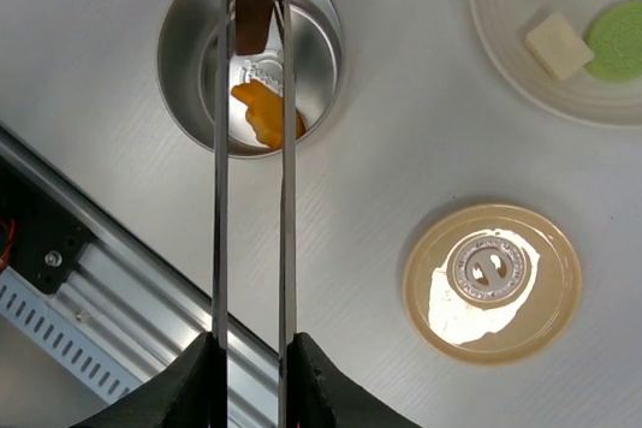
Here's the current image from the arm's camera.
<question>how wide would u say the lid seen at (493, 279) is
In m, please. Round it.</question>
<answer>0.11 m</answer>
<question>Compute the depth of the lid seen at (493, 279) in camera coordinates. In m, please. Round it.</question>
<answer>0.32 m</answer>
